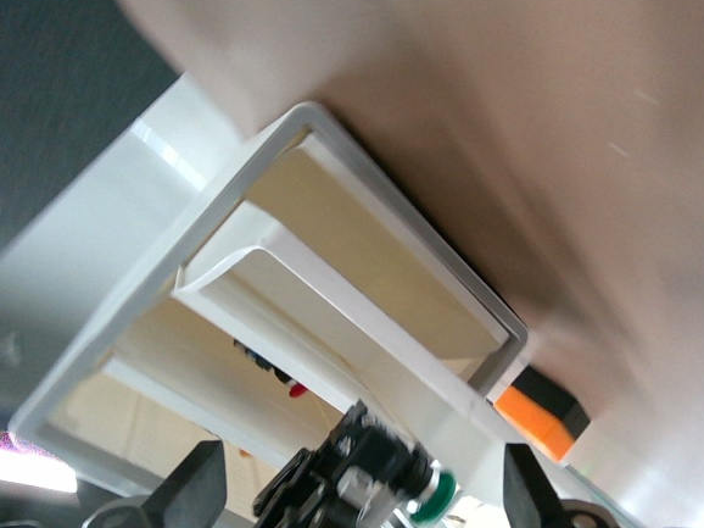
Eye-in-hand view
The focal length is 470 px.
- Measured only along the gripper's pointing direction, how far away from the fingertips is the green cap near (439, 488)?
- Still 89 mm.
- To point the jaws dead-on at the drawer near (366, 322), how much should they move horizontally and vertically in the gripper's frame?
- Go 4 mm left and 39 mm up.
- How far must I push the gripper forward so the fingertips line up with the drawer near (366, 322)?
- It's 79 mm.
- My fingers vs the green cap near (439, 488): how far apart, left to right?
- Close to 35 mm right.
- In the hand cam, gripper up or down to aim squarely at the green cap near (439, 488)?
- I'd say down.
